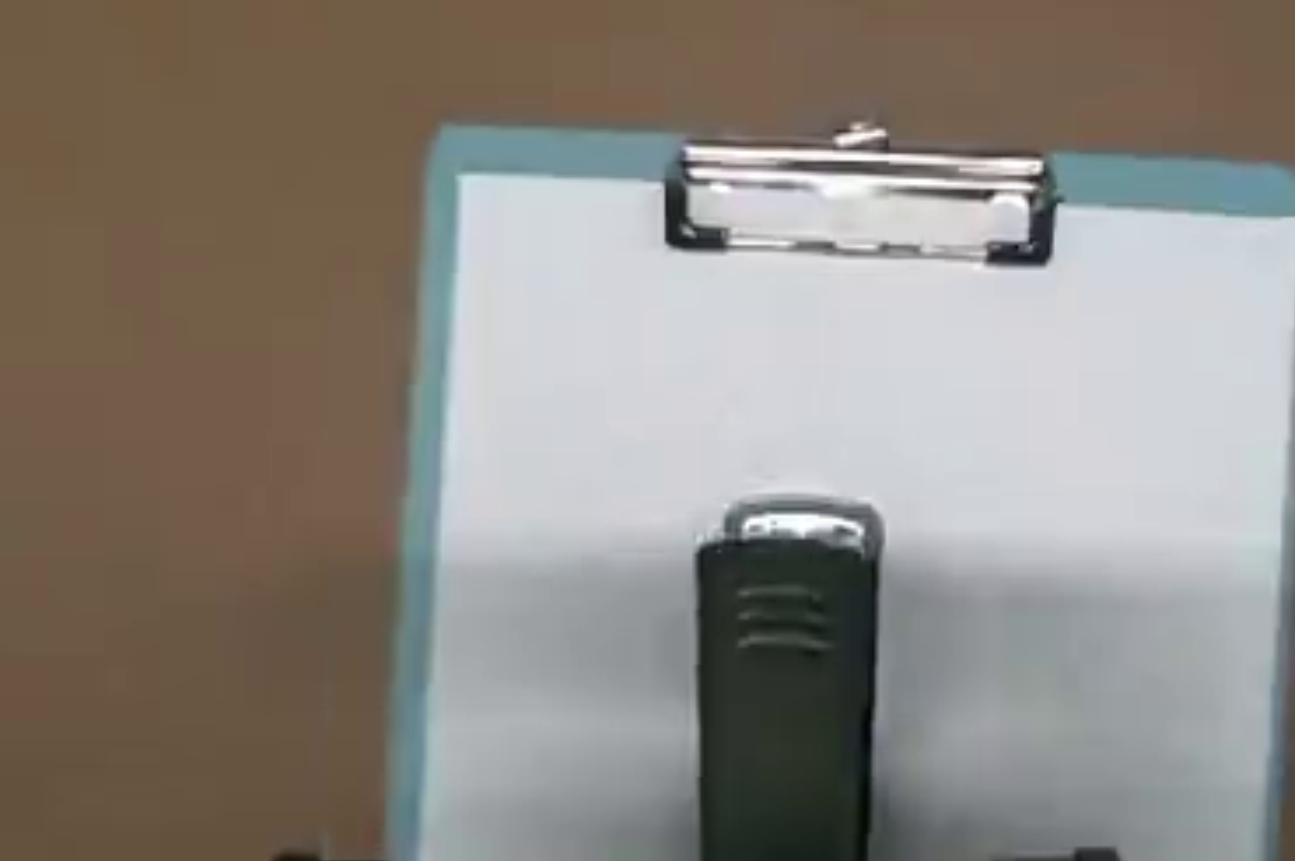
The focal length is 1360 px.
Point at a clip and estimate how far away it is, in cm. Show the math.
Location: (859, 208)
Opposite edges: (665, 186), (1053, 205)
Size in the image = √((1053 - 665)² + (205 - 186)²) = 388 px
True size ≈ 9.5 cm
Depth = focal length · true size / size in the image = 1360 · 9.5 / 388 = 33.3 cm
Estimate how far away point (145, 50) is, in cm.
34.9
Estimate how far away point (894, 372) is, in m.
0.335
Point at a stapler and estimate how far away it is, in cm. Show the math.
Location: (789, 789)
Opposite edges: (698, 782), (869, 789)
Size in the image = √((869 - 698)² + (789 - 782)²) = 171 px
True size ≈ 3.5 cm
Depth = focal length · true size / size in the image = 1360 · 3.5 / 171 = 27.8 cm
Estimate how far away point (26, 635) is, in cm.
34.9
